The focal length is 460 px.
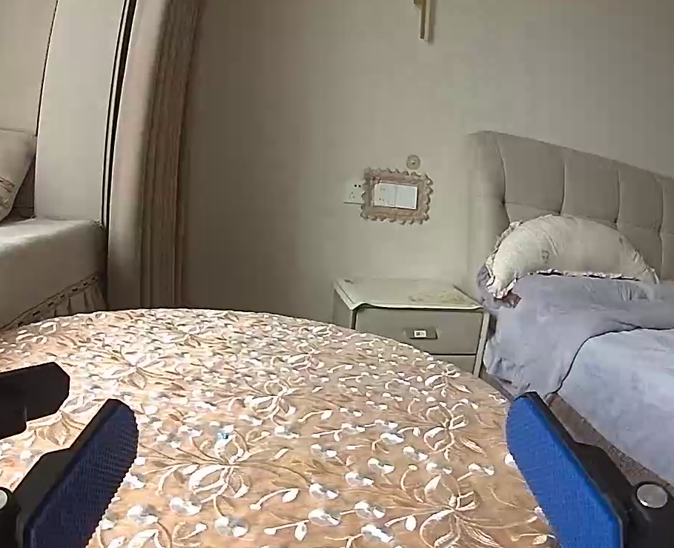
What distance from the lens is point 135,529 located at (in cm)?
27.4

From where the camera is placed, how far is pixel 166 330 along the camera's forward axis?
0.706m

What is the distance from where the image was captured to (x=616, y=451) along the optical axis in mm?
828

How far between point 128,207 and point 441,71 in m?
1.270

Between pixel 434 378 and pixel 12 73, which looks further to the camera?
pixel 12 73

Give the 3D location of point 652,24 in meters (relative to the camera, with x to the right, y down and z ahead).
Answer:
(1.706, -1.335, 1.739)

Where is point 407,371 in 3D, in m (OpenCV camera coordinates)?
(0.102, 0.139, 0.643)

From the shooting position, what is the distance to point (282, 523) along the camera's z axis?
312mm

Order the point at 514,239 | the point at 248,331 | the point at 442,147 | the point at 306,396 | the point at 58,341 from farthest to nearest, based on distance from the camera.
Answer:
the point at 442,147, the point at 514,239, the point at 248,331, the point at 58,341, the point at 306,396

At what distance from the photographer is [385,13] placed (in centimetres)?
157.2

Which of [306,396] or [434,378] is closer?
[306,396]

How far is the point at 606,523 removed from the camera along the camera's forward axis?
0.064 meters

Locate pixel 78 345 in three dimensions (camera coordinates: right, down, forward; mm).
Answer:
(-381, 105, 593)

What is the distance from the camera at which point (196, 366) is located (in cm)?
58.6

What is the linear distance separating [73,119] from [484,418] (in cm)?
128.0

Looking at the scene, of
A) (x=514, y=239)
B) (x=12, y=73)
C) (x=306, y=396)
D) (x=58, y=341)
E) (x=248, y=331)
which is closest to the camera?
(x=306, y=396)

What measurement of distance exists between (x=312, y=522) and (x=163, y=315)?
56.0cm

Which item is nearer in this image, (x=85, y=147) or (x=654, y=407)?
(x=654, y=407)

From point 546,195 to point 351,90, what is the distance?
0.871 meters

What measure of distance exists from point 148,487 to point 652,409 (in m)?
0.930

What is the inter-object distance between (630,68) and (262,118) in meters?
1.806

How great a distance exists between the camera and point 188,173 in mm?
1573

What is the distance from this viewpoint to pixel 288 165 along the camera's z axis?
1.638 metres
